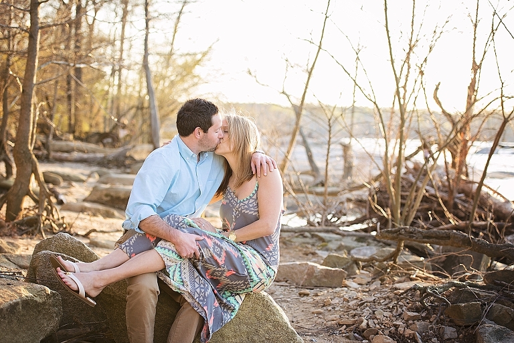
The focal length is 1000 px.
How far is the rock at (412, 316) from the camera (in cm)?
585.0
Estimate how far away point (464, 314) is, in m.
5.680
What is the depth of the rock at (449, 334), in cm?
545.0
